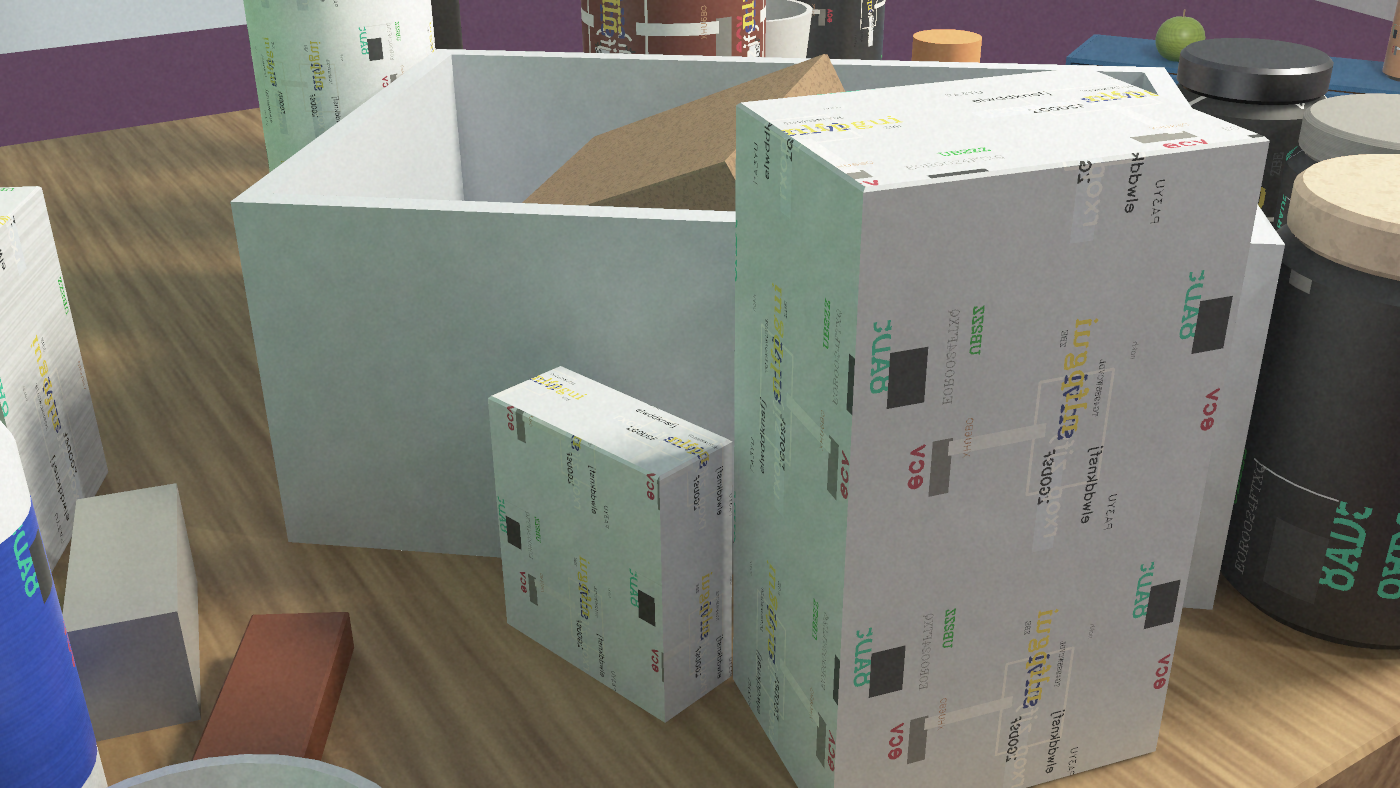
i need the depth for the spot at pixel [685, 48]
Roughly is fine.
Answer:
Roughly 618 mm from the viewpoint.
What distance is the box at [975, 418] from the camera at? Roughly is fine.
Answer:
It's 294 mm away.
Determine the distance from the spot at pixel [912, 32] to the block at [134, 611]. Roughly is fine.
Answer:
I'd say 4366 mm.
What distance is the block at [134, 611] from the camera at? Roughly is fine.
Answer:
It's about 363 mm away.
How far away from the viewer does the spot at pixel [912, 32] sit? Roughly is fine.
Answer:
It's 4463 mm away.
Along the viewing direction, how far away is the spot at pixel [154, 629]? Roughly is fine.
Answer:
That's 363 mm.
Give the depth of the spot at pixel [20, 730] relative to the camera. Roughly is fine.
Answer:
I'd estimate 314 mm.
Ranking the spot at pixel [23, 379] and the spot at pixel [225, 737] by distance from the camera, which comes out farther?
Answer:
I'd go with the spot at pixel [23, 379].
